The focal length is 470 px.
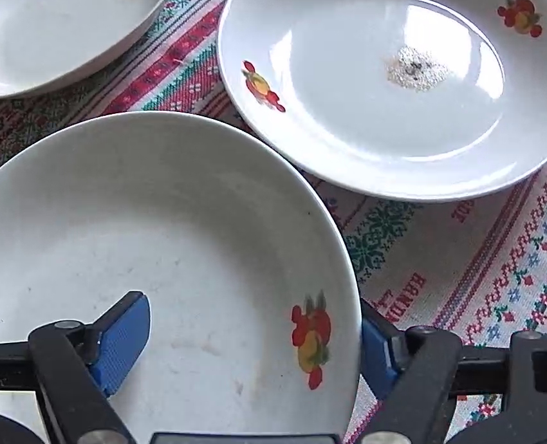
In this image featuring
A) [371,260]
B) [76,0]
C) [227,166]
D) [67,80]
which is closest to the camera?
[227,166]

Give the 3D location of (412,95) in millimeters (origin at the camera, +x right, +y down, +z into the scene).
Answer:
(70, -62, 228)

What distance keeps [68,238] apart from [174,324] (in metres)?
0.057

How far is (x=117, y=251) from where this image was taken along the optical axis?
0.174 metres

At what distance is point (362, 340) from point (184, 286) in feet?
0.236

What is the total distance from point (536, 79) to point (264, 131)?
147mm

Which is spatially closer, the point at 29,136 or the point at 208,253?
the point at 208,253

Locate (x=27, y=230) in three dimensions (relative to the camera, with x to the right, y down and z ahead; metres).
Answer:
(-0.098, 0.004, 0.174)

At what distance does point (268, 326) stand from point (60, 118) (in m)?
0.180

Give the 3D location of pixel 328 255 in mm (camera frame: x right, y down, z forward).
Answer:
(16, 10, 139)

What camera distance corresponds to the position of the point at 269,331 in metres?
0.152

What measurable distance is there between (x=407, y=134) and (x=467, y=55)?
0.215ft

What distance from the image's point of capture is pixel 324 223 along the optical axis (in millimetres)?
142

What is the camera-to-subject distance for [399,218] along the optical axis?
0.667 feet

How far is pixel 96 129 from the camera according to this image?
17.1 cm

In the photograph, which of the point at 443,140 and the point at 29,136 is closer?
the point at 443,140

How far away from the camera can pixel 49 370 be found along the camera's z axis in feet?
0.238

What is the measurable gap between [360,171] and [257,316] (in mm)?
79

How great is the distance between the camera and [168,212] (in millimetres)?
174

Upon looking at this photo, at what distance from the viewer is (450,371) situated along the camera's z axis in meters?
0.080

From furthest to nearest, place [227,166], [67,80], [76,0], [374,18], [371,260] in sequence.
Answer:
[76,0]
[374,18]
[67,80]
[371,260]
[227,166]

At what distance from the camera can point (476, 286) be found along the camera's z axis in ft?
0.611

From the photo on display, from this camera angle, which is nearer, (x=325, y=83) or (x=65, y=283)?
(x=65, y=283)
